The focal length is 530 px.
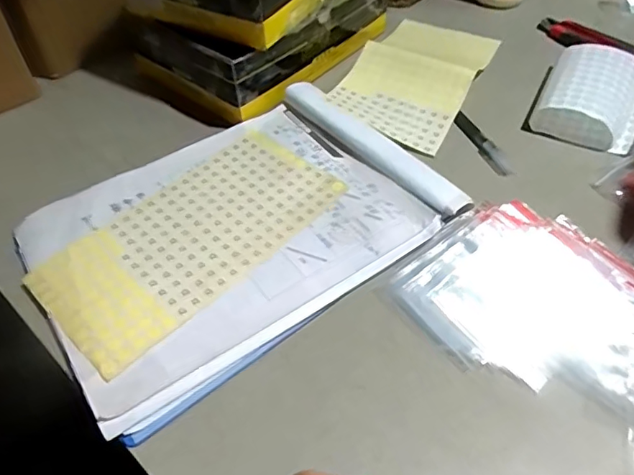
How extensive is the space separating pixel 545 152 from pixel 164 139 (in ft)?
1.170

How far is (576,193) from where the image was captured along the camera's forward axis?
17.84 inches

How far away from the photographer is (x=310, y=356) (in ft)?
1.211

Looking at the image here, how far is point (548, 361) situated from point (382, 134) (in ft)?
0.831

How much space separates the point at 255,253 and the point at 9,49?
1.151 feet

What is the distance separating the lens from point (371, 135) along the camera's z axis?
0.500 meters

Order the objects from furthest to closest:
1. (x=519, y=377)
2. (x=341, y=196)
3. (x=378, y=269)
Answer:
(x=341, y=196) → (x=378, y=269) → (x=519, y=377)

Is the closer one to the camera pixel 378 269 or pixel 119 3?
pixel 378 269

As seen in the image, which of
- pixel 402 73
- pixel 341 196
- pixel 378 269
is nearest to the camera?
pixel 378 269

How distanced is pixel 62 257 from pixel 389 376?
0.262 m

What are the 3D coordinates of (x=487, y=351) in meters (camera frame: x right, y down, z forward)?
(0.118, 0.079, 0.365)

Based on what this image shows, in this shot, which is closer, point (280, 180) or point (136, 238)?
point (136, 238)

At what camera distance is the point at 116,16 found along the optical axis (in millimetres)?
555

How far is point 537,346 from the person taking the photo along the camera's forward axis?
363 mm

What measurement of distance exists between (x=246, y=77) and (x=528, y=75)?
306mm

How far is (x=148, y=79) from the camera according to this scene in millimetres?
584

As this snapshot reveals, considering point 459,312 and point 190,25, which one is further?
point 190,25

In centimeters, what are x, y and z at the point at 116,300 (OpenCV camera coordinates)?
(-14.5, 4.6, 38.2)

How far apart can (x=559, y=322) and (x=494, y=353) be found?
5.5 centimetres

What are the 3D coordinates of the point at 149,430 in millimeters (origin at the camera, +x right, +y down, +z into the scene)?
(-105, 122, 332)

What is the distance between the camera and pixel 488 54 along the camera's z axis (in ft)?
1.994

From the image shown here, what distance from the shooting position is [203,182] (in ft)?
1.528

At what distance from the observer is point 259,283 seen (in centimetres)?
39.2
